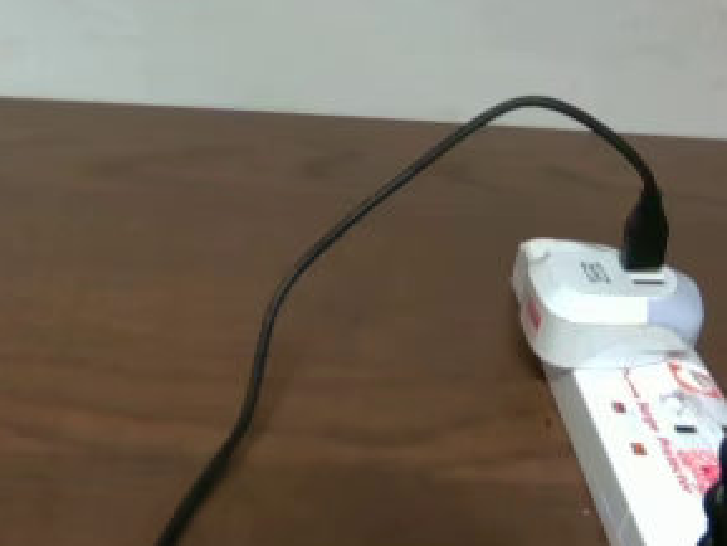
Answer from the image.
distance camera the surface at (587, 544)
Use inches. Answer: 12.1 inches
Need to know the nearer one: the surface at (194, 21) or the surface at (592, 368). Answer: The surface at (592, 368)
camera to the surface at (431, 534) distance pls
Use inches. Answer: 11.9 inches
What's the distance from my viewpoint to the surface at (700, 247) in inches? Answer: 19.6 inches
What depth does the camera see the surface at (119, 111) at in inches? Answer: 23.0 inches
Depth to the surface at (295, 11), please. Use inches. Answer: 22.2 inches
